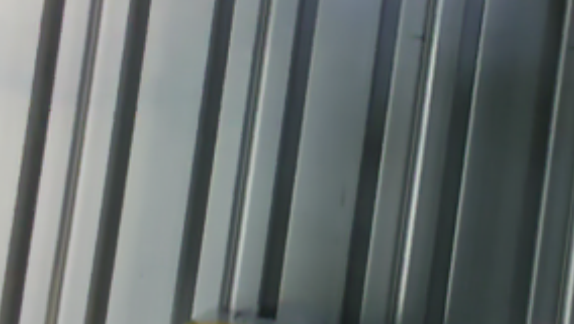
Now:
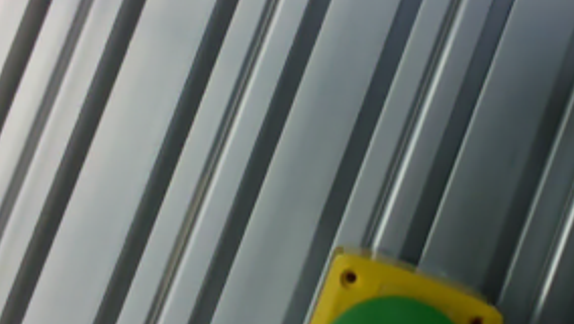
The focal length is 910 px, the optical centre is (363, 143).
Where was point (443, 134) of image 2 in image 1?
[273, 187]
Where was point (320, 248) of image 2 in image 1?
[179, 320]
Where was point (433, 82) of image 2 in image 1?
[253, 140]
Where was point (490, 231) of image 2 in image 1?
[336, 269]
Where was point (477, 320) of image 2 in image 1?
out of view
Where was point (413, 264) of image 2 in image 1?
[270, 315]
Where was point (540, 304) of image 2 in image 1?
out of view
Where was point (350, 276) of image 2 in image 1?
out of view
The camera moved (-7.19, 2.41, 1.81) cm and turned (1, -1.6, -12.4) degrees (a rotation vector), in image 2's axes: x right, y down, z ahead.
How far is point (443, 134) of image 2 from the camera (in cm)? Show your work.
In image 1: (273, 187)
Lens distortion: small
With the camera's turn undone = (273, 187) rotated by (-1, 1.6, 12.4) degrees = (289, 185)
Disparity in x = 289 - 443 = -154 px
Pixels from centre = 289 - 363 = -74 px
Depth = (focal length · move right - pixels from centre · move ahead) / disparity = (910 · (-7.19) - (-74) · 1.81) / (-154) = (-6542.9 - (-133.94)) / (-154) = -6408.96 / (-154) = 41.6 cm
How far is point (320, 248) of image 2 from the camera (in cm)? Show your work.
In image 1: (179, 320)
Lens distortion: small
With the camera's turn undone = (179, 320) rotated by (-1, 1.6, 12.4) degrees = (169, 294)
Disparity in x = 169 - 320 = -151 px
Pixels from centre = 169 - 363 = -194 px
Depth = (focal length · move right - pixels from centre · move ahead) / disparity = (910 · (-7.19) - (-194) · 1.81) / (-151) = (-6542.9 - (-351.14)) / (-151) = -6191.76 / (-151) = 41.0 cm
